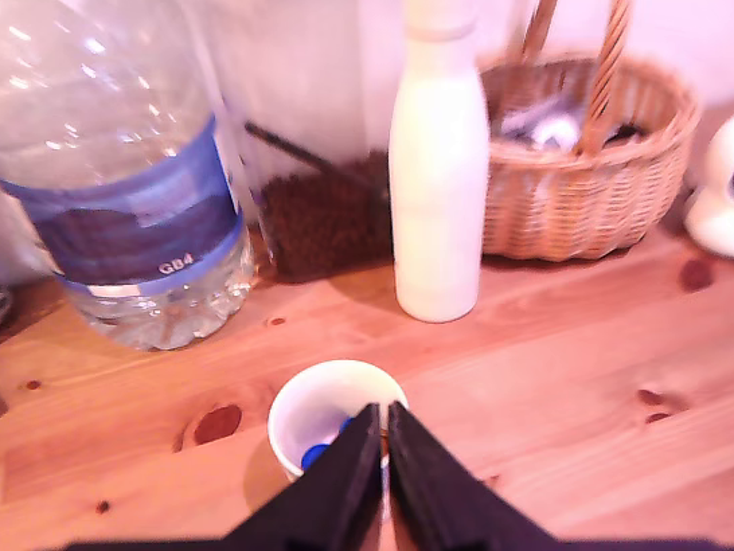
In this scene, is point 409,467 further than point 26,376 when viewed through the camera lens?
No

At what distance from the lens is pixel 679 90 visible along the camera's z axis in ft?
1.702

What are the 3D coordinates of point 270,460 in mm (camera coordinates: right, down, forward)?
(-69, 132, 433)

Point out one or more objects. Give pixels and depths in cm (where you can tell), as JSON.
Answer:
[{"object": "blue capsule", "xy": [315, 454]}, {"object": "cup", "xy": [327, 410], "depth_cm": 41.4}]

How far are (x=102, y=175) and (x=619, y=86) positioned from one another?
457 mm

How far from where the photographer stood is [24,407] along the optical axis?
485mm

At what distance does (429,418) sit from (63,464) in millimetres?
270

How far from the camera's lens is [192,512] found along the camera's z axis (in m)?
0.411

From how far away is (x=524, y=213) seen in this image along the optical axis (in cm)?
50.2

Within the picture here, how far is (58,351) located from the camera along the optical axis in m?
0.526

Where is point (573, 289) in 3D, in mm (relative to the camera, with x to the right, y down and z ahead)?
(176, 12, 528)

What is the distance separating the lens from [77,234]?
1.346 ft

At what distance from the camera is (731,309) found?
0.500 m

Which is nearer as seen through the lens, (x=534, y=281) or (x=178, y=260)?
(x=178, y=260)

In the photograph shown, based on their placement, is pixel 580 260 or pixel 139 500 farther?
pixel 580 260

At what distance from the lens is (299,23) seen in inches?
17.62

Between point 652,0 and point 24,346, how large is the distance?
0.663 meters

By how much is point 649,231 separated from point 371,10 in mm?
318
